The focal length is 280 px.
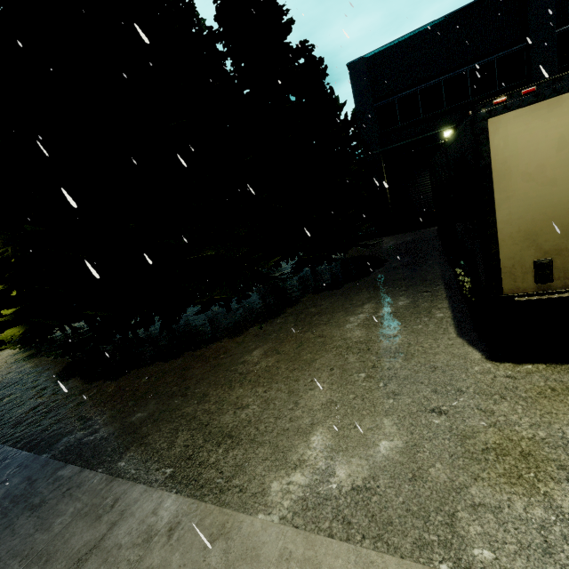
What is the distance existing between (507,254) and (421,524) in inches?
129

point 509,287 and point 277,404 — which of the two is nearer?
point 509,287

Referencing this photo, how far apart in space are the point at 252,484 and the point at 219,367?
3.48 meters

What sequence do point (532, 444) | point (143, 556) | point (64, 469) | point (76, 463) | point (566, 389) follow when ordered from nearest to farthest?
point (143, 556) < point (532, 444) < point (566, 389) < point (64, 469) < point (76, 463)

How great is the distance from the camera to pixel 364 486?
307 cm

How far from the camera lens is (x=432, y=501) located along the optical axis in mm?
2752

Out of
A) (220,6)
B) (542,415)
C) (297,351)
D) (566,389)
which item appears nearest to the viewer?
(542,415)

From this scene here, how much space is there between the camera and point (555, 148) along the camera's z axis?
3.24 m

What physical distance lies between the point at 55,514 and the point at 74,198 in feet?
34.6

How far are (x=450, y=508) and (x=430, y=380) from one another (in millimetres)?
1970

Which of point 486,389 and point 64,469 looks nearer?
point 486,389

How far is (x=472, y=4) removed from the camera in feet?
44.4

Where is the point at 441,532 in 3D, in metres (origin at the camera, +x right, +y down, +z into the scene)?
(1.38, 2.18, 2.50)

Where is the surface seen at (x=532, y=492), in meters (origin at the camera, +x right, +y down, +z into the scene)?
(2.27, 1.91, 2.60)

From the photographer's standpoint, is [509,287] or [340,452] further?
[509,287]

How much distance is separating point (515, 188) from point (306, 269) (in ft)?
37.9

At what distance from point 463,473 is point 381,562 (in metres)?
1.28

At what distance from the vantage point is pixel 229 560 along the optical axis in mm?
2580

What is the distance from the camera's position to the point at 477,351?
15.6 feet

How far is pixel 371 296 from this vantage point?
8586mm

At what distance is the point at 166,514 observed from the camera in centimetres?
320

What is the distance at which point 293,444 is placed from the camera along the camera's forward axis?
3895 millimetres

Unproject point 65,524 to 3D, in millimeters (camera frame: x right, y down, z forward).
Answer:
(-2633, 2889, 3418)
